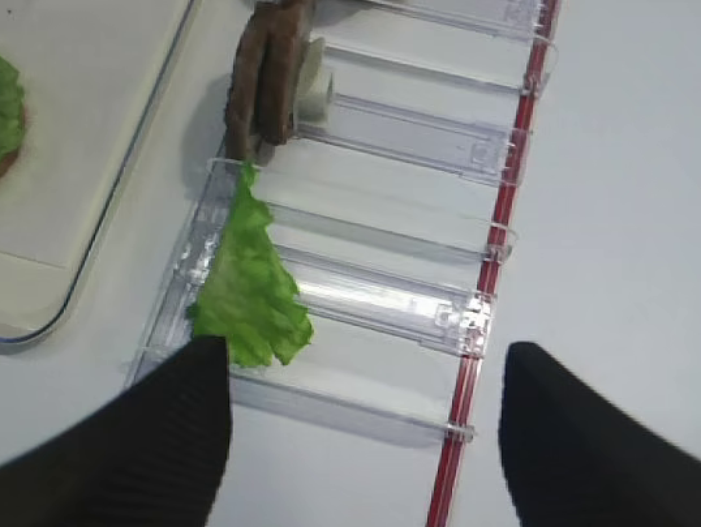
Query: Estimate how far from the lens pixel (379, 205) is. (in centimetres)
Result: Pixel (379, 205) sits about 37.2 centimetres away.
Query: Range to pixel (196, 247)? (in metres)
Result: Maybe 0.363 metres.
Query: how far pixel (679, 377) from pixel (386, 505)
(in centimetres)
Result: Close to 16.4 centimetres.
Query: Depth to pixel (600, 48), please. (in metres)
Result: Somewhere near 0.403 metres.
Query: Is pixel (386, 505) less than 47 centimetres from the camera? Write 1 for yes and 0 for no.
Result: 1
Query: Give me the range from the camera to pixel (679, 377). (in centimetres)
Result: It's roughly 32.7 centimetres from the lens.
